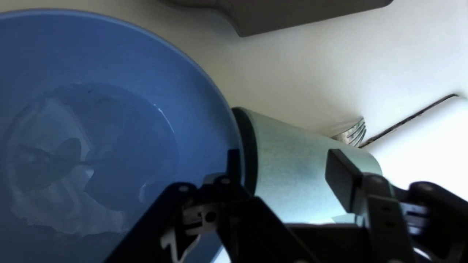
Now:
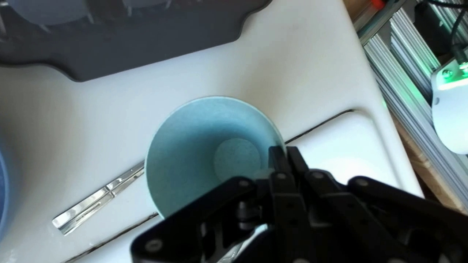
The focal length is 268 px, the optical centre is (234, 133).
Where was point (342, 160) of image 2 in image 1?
[444, 145]
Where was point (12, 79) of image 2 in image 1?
[160, 22]
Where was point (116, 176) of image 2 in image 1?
hidden
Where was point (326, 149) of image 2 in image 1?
[434, 133]
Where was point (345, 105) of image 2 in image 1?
[452, 89]
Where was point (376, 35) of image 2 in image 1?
out of view
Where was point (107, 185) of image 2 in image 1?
hidden
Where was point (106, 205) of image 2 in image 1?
hidden
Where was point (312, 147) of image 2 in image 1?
[424, 130]
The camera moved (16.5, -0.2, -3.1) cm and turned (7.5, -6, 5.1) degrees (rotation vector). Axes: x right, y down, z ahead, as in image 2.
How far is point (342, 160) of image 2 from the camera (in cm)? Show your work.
Match in image 1: (444, 145)
Lens distortion: small
Corrected for the turn = (444, 145) rotated by (-7.5, 6, -5.1) degrees = (498, 161)
Disparity in x = 498 - 342 = 156 px
Pixels from centre = 498 - 234 = 264 px
Depth = (focal length * move right - pixels from centre * move ahead) / disparity = (268 * 16.5 - 264 * (-3.1)) / 156 = (4422 - (-818.4)) / 156 = 5240.4 / 156 = 33.6 cm
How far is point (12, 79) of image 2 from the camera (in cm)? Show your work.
Match in image 1: (160, 22)
Lens distortion: small
Corrected for the turn = (160, 22) rotated by (-7.5, 6, -5.1) degrees = (185, 69)
Disparity in x = 185 - 12 = 173 px
Pixels from centre = 185 - 234 = -49 px
Depth = (focal length * move right - pixels from centre * move ahead) / disparity = (268 * 16.5 - (-49) * (-3.1)) / 173 = (4422 - 151.9) / 173 = 4270.1 / 173 = 24.7 cm
